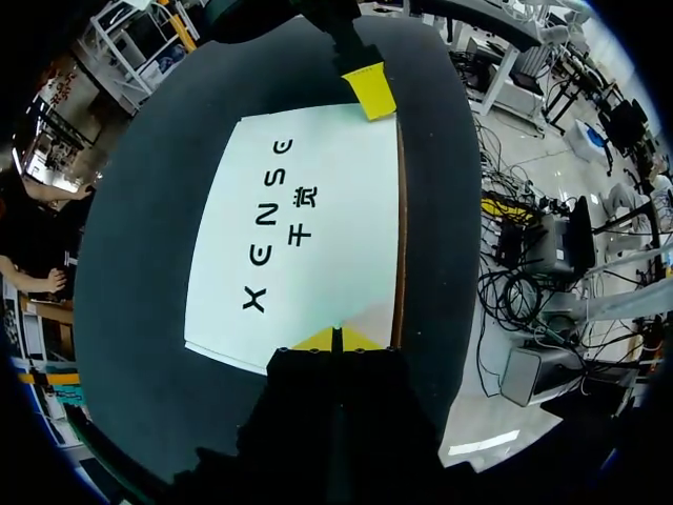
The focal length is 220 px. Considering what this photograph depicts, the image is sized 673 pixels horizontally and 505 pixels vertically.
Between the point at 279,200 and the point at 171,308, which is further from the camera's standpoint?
the point at 171,308

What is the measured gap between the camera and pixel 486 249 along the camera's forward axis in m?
0.786

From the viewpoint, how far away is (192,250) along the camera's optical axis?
183mm

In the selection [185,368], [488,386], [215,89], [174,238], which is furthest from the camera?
[488,386]

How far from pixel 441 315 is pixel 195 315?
0.598 feet

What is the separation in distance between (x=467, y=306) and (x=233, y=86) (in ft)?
1.311

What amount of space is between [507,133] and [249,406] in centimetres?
178.2

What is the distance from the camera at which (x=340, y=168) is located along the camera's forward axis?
12.9 centimetres

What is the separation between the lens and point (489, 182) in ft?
3.114

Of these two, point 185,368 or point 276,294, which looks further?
point 185,368

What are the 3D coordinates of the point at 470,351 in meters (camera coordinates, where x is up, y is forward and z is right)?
(-0.418, 0.699, 0.527)

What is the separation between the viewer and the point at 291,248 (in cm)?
12.4

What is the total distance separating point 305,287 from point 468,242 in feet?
0.447

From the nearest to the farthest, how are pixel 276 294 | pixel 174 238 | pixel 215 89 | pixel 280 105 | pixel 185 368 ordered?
1. pixel 276 294
2. pixel 185 368
3. pixel 174 238
4. pixel 280 105
5. pixel 215 89

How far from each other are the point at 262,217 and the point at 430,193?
0.136 meters

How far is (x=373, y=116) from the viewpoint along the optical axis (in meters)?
0.125

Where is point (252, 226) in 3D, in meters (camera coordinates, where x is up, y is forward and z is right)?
(0.013, 0.133, -0.054)

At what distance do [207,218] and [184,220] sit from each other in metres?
0.081

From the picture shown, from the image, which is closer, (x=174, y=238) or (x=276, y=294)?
(x=276, y=294)

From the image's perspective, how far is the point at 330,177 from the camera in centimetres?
12.9

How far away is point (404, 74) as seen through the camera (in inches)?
8.53

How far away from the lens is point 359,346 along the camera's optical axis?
9.4 centimetres

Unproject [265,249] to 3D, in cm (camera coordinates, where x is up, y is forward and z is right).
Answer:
(-0.2, 12.8, -4.3)
